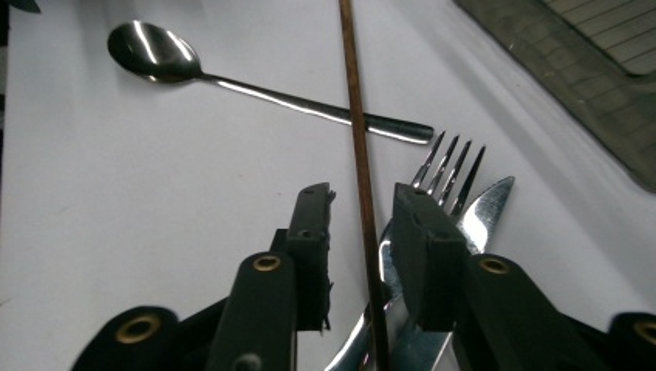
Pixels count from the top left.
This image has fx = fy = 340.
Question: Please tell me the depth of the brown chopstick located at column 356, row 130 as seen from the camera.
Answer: The depth is 0.158 metres.

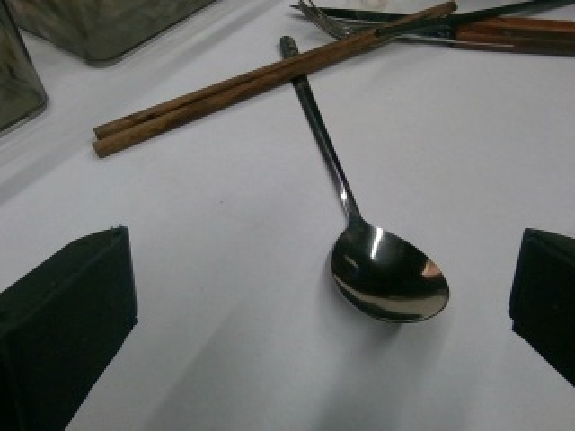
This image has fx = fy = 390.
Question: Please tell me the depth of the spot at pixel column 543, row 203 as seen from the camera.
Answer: The depth is 0.175 metres.

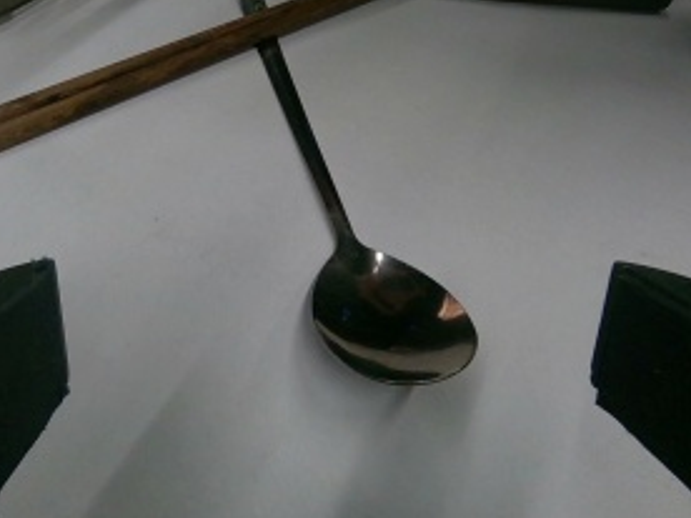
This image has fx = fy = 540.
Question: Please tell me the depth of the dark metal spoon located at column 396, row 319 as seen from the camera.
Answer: The depth is 0.129 metres.

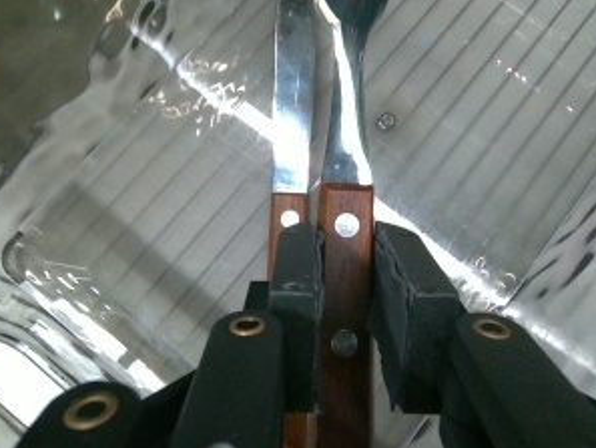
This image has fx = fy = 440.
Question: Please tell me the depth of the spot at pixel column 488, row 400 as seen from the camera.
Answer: The depth is 0.056 metres.

